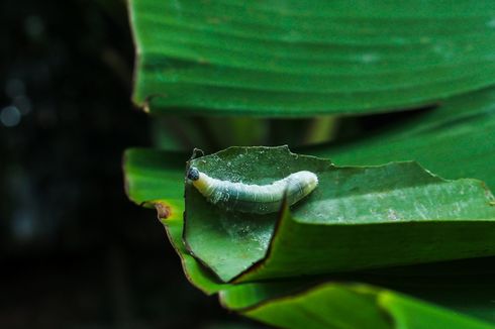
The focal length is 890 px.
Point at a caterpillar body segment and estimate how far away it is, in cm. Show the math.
Location: (254, 192)
Edges: (199, 191), (315, 187)
Size in pixels = sqrt((315 - 199)^2 + (191 - 187)^2) = 116 px
Physical size: about 3.9 cm
Distance from the camera = focal length * physical size / size in pixels = 890 * 3.9 / 116 = 29.9 cm
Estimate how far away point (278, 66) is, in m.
0.408
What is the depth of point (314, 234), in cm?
26.0
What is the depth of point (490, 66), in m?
0.389
